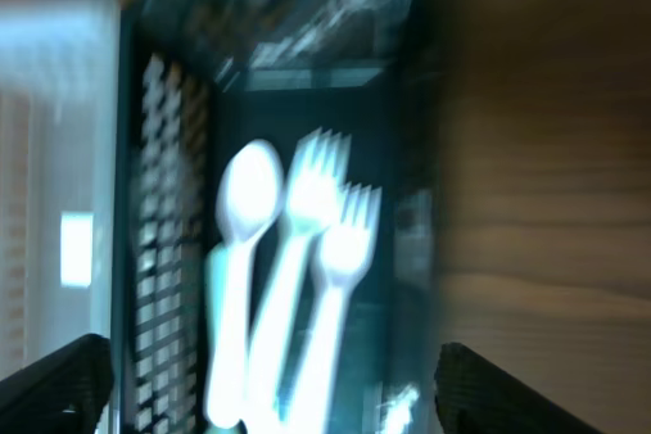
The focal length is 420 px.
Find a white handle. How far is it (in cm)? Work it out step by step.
Location: (310, 402)
Edges: (300, 367), (335, 374)
Apparent span = √((335 - 300)² + (374 - 367)²) = 36 px
True span ≈ 2.0 cm
Distance from the camera = focal length · true span / apparent span = 420 · 2.0 / 36 = 23.3 cm
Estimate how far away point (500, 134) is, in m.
0.218
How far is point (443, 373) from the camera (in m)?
0.091
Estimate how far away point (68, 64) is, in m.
0.209
